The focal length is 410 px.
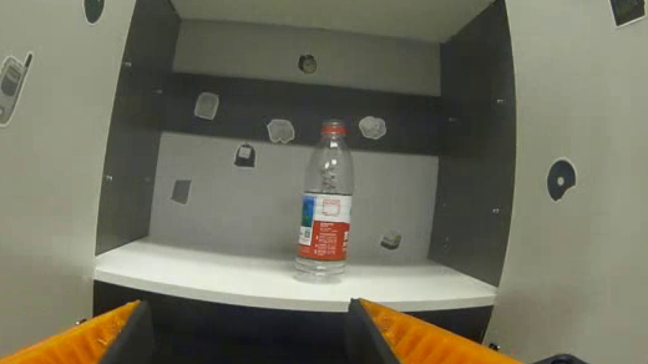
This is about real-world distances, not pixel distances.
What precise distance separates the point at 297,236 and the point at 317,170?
0.24 m

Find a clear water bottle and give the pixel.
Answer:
[325,203]

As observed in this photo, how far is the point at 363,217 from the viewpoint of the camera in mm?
732

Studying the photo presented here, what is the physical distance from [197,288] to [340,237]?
0.634 ft

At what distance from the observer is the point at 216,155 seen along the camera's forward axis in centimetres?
69.3

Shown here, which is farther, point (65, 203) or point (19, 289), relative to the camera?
point (65, 203)

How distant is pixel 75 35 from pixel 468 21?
0.59 m

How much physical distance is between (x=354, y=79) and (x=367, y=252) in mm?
365

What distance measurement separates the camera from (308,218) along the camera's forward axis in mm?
515

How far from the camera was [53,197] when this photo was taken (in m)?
0.30

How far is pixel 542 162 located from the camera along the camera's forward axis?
40.5 centimetres

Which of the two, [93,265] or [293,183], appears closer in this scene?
[93,265]

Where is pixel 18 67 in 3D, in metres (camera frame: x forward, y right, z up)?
(0.217, -0.222, 0.087)

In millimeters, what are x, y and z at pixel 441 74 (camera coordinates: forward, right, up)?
(723, 235, 224)

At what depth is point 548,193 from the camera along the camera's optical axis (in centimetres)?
39.0

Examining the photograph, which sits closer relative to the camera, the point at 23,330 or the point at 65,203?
the point at 23,330

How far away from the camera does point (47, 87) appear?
26.4 cm

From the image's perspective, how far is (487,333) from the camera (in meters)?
0.46
